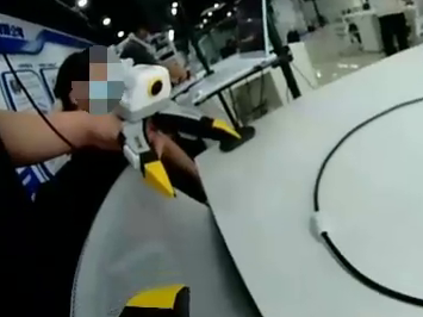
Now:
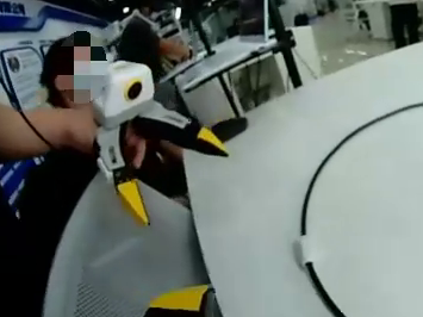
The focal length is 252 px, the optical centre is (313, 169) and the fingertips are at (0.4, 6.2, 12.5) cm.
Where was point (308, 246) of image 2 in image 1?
[321, 219]
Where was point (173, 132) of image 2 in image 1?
[190, 125]
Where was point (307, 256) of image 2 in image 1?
[322, 227]
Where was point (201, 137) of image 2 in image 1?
[216, 126]
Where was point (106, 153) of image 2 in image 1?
[132, 141]
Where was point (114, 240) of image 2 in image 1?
[136, 241]
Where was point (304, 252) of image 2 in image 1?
[318, 224]
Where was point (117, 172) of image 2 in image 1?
[143, 155]
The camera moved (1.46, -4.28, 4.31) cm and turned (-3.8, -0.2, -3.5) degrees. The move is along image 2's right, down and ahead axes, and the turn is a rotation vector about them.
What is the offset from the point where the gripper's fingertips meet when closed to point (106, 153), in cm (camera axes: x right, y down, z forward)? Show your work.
Same point in image 1: (132, 141)
Lens distortion: too large to triangulate
Depth by eye ≈ 20.6 cm
Right of the camera ≈ -22.6 cm
Down from the camera ≈ -1.8 cm
Offset = (right, down, depth) − fingertips = (-22.6, -1.8, 20.6) − (0.4, 6.2, 12.5) = (-23.0, -8.0, 8.1) cm
Between the fingers? no
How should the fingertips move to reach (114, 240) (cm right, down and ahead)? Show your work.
Same point in image 1: (136, 241)
Lens distortion: too large to triangulate
Depth by eye ≈ 22.4 cm
Right of the camera ≈ -23.9 cm
Down from the camera ≈ 8.5 cm
Offset = (right, down, depth) − fingertips = (-23.9, 8.5, 22.4) − (0.4, 6.2, 12.5) = (-24.3, 2.3, 9.9) cm
Between the fingers? no
